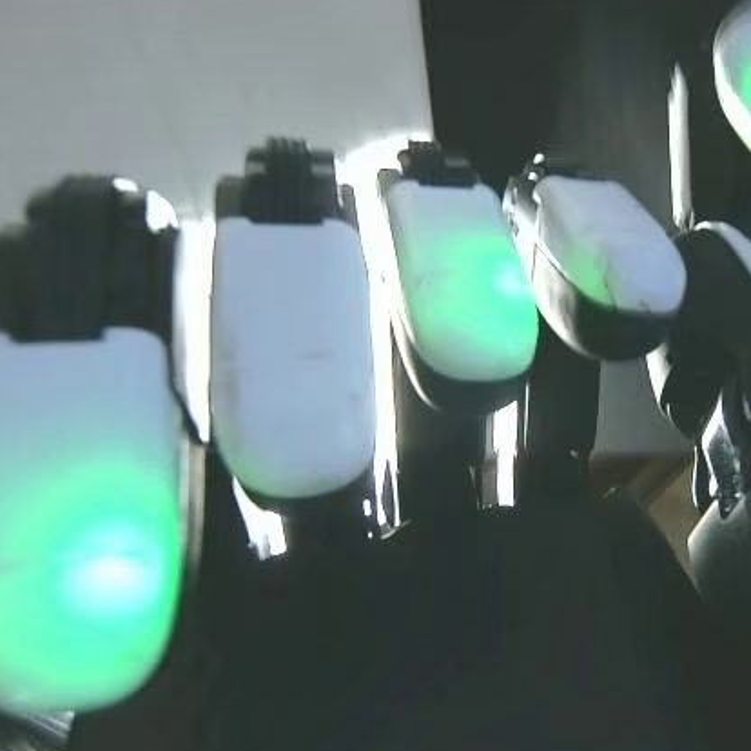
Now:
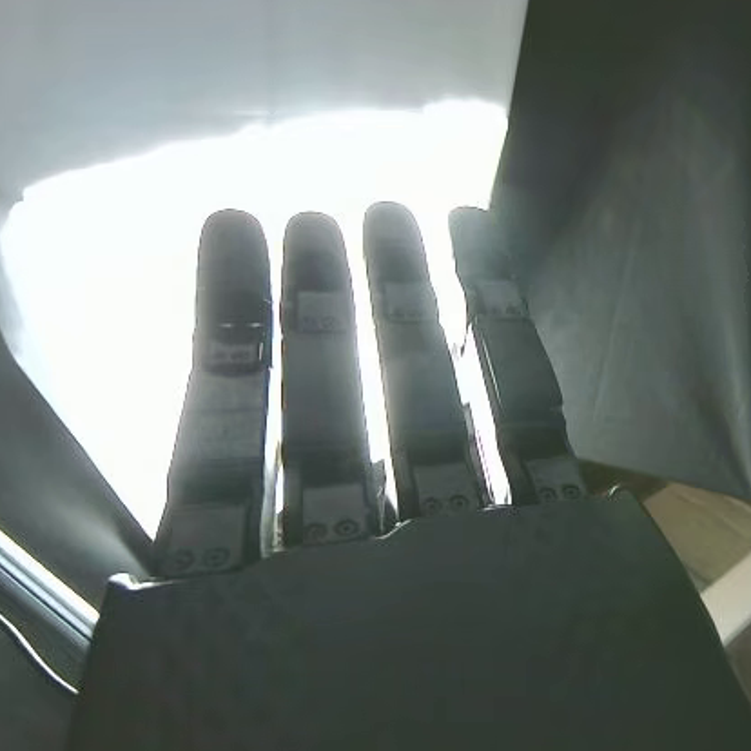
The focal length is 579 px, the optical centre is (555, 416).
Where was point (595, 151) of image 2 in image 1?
[533, 148]
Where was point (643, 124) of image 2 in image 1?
[573, 110]
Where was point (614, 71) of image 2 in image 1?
[530, 65]
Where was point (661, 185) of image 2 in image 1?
[607, 166]
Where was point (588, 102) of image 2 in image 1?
[514, 102]
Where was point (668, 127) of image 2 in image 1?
[599, 107]
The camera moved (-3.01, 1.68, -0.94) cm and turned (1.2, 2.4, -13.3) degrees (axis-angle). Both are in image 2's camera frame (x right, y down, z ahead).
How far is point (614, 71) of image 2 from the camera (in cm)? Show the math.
Match in image 1: (530, 65)
Lens distortion: too large to triangulate
Estimated depth ≈ 61.6 cm
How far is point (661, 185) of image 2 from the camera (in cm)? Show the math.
Match in image 1: (607, 166)
Lens distortion: small
Corrected for the turn = (607, 166) rotated by (-1.2, -2.4, 13.3) degrees = (636, 197)
Disparity in x = 636 − 661 = -25 px
Pixels from centre = 636 − 555 = 81 px
Depth = (focal length × move right − pixels from centre × move ahead) ÷ disparity = (579 × (-3.01) − 81 × (-0.94)) ÷ (-25) = (-1742.79 − (-76.14)) ÷ (-25) = -1666.65 ÷ (-25) = 66.7 cm
